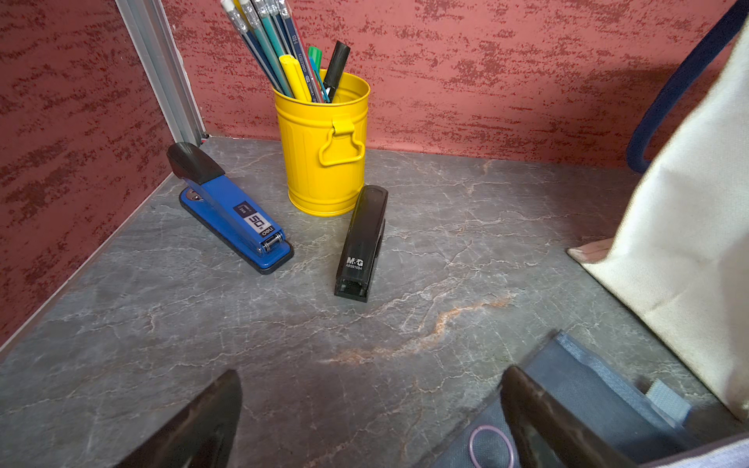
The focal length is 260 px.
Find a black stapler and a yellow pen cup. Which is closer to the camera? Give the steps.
Black stapler: pixel (361, 243), depth ≈ 21.9 cm
Yellow pen cup: pixel (324, 154), depth ≈ 24.5 cm
Comparison: 21.9 < 24.5
Closer to the camera: black stapler
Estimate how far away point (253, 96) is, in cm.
39.4
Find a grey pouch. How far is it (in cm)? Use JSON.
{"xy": [587, 389], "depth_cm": 19.2}
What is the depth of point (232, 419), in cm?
8.9
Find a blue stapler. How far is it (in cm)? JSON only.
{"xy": [231, 211], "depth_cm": 22.6}
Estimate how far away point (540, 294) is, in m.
0.246
